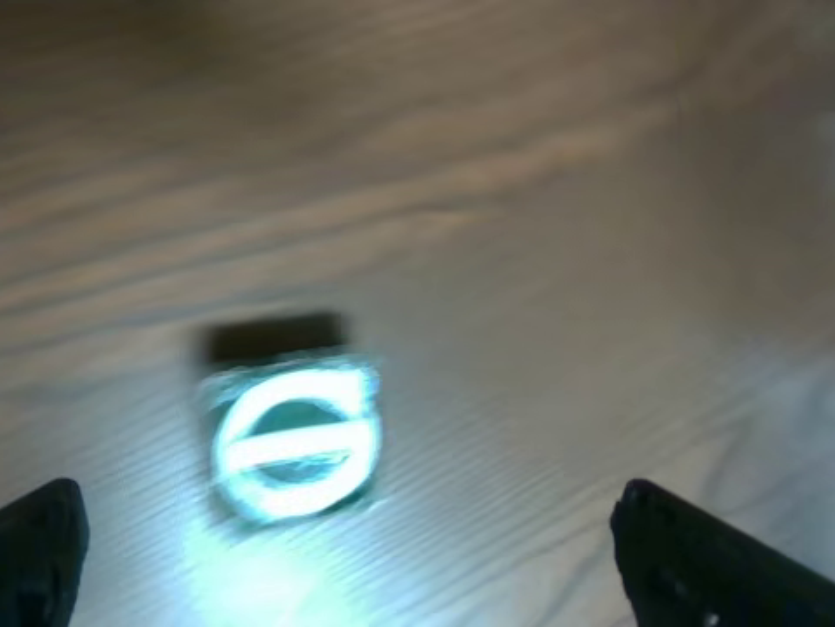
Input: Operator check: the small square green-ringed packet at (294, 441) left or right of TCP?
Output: left
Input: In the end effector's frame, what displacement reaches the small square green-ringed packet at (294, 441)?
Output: left by 2.1 cm, down by 8.1 cm, forward by 12.1 cm
